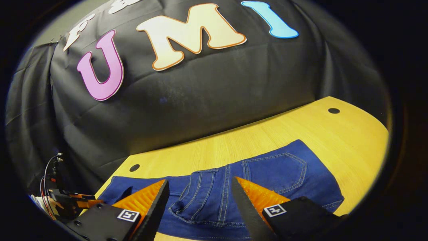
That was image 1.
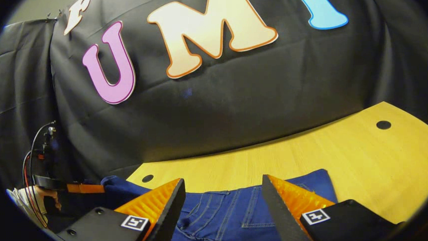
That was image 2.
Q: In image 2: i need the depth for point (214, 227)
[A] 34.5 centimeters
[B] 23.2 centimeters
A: [B]
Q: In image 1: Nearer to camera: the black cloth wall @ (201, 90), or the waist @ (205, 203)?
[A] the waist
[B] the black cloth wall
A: [A]
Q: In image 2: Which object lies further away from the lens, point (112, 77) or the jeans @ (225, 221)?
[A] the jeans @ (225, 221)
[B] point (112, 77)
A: [B]
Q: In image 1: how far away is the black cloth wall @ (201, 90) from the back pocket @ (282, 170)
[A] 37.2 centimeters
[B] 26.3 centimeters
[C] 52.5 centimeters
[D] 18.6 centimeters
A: [A]
